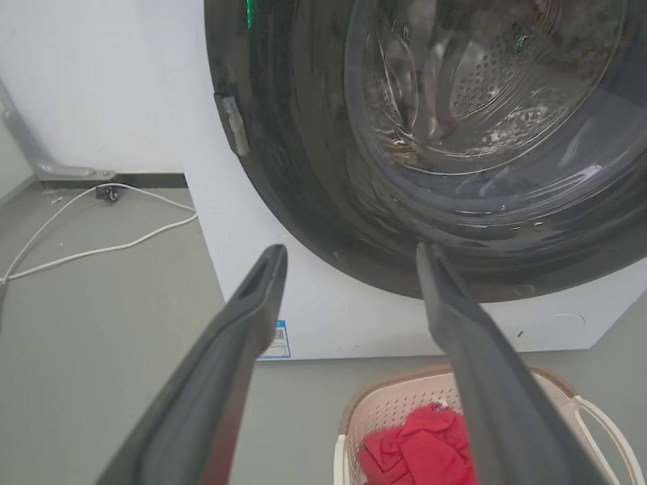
Find the depth of the laundry basket seen at (x=395, y=411). (in millimeters) No need to be exact. Write numbers in words.
Four hundred sixty-eight millimetres
Find the depth of pixel (x=14, y=228). (in millimeters) No need to be exact. Write numbers in words.
Nine hundred seventy-two millimetres
Find the depth of pixel (x=492, y=96). (in millimeters) No need to be exact. Write numbers in words.
Three hundred twenty-four millimetres
Find the depth of pixel (x=180, y=43). (in millimeters) No need to be exact. Write numbers in words.
Two hundred fifty-eight millimetres
